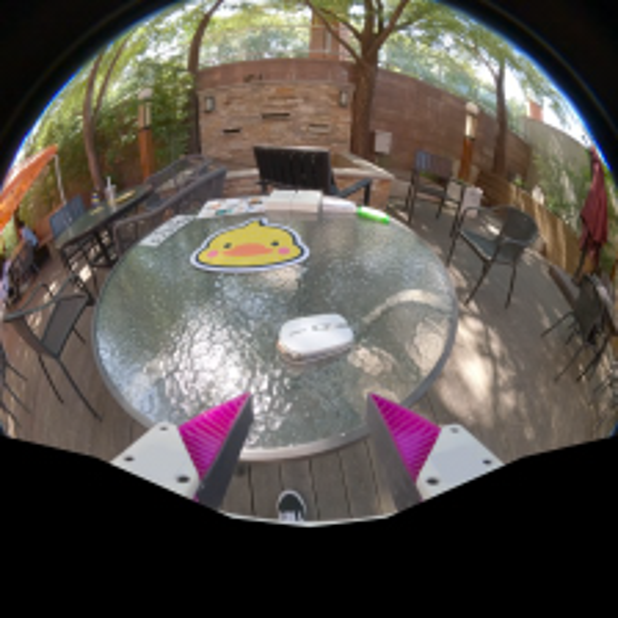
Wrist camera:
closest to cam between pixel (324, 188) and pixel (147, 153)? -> pixel (324, 188)
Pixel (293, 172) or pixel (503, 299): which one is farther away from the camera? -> pixel (503, 299)
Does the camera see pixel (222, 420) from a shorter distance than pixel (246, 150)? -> Yes.
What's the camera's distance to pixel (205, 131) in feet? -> 9.8
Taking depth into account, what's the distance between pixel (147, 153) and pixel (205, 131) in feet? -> 3.7
